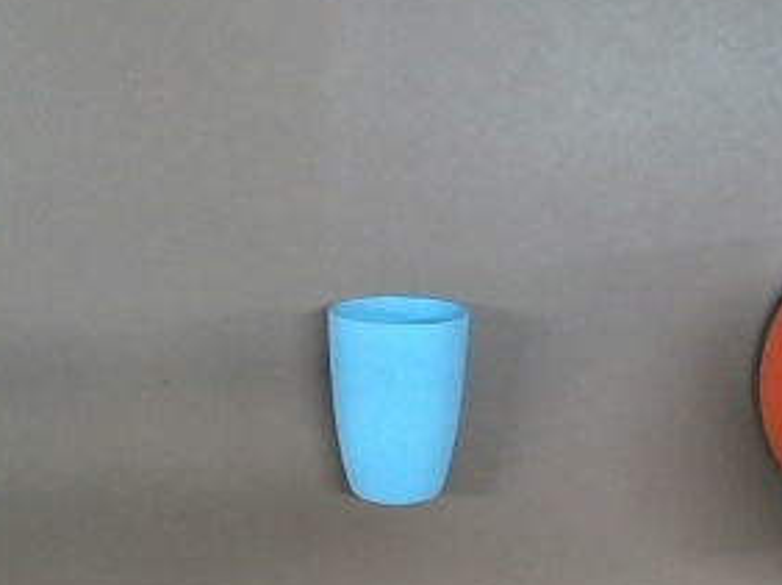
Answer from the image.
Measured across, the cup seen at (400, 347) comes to 0.070m.
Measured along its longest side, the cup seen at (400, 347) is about 0.118m.
